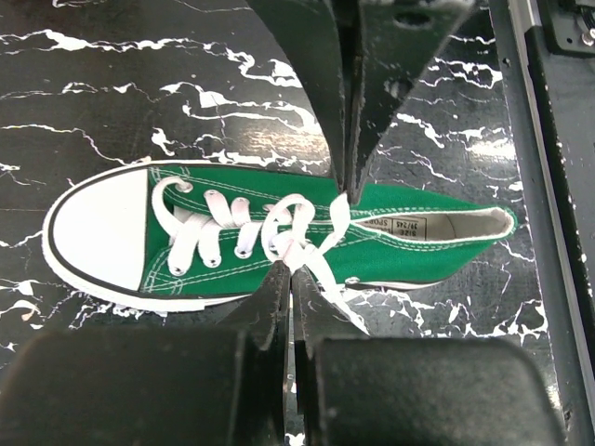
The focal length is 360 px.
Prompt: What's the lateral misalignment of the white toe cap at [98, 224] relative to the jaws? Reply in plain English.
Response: The off-center distance of the white toe cap at [98, 224] from the gripper centerline is 0.11 metres left.

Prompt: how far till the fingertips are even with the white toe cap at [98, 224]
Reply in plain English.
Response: For the fingertips to be even with the white toe cap at [98, 224], the arm must advance 0.04 metres.

